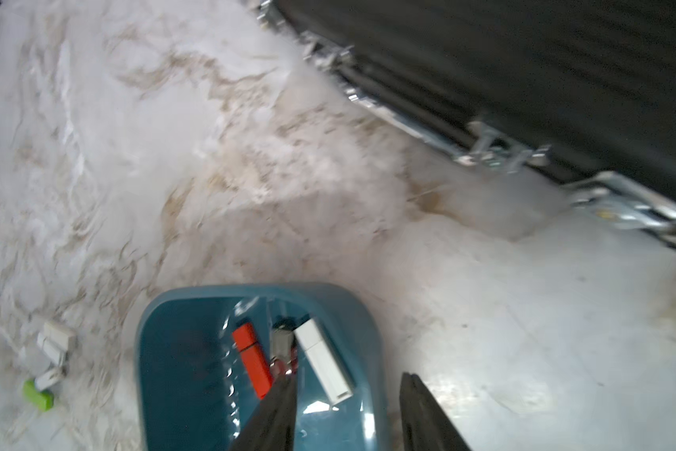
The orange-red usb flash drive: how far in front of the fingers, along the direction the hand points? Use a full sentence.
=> Only counting the approach direction, the orange-red usb flash drive is forward of the fingertip plane by 3.4 inches.
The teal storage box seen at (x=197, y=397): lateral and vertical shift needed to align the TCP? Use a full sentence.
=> Along its own axes, the gripper should go toward the teal storage box by 4.7 inches left and 4.3 inches down.
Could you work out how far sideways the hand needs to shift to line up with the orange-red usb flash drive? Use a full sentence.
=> Lining my fingers up with the orange-red usb flash drive takes a sideways move of 3.0 inches left.
